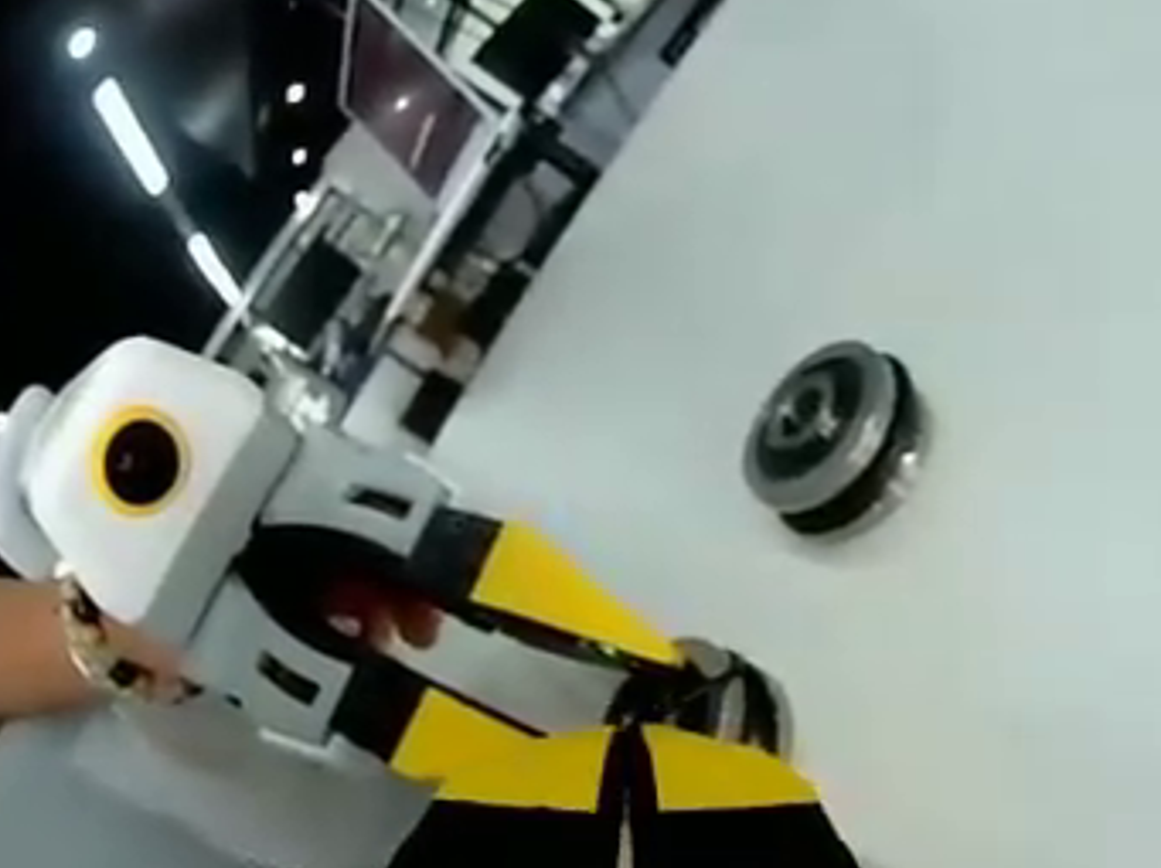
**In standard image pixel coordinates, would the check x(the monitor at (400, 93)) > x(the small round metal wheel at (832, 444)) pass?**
no

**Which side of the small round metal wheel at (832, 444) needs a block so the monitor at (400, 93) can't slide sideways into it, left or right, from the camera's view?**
left

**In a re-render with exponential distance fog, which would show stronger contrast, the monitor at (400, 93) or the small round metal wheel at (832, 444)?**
the small round metal wheel

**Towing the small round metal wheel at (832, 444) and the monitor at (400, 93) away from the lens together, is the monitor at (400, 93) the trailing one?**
no

